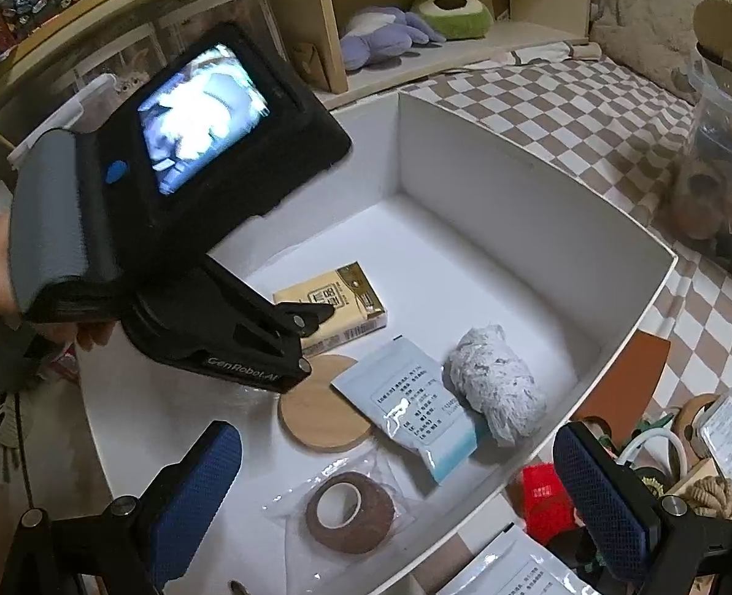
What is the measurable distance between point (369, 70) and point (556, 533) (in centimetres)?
65.8

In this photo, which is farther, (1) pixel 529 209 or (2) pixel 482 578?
(1) pixel 529 209

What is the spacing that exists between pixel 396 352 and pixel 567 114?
48.1cm

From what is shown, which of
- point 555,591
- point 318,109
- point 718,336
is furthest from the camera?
point 718,336

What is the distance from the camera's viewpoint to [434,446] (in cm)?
21.0

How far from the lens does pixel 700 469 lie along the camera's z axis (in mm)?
165

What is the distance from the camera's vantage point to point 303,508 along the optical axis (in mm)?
215

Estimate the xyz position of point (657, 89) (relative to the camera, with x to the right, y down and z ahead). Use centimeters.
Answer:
(60.6, -46.3, 53.9)

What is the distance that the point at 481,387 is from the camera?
21.4 cm

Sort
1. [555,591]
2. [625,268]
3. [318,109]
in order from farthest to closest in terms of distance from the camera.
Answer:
[625,268], [555,591], [318,109]

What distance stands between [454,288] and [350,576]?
0.232 m

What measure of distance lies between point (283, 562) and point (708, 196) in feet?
1.694

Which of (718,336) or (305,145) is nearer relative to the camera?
(305,145)

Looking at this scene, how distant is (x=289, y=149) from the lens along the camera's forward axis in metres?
0.102

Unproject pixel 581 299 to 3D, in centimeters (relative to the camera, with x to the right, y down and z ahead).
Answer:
(16.3, 0.0, 25.3)

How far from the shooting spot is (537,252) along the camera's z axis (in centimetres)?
27.1

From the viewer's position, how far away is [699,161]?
0.869 ft

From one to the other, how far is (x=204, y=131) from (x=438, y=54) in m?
0.647

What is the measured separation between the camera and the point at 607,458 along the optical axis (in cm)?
7.7

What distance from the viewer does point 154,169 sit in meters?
0.104

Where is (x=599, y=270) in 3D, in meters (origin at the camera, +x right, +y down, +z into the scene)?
(0.160, -0.021, 0.226)

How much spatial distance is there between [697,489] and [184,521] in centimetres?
26.9
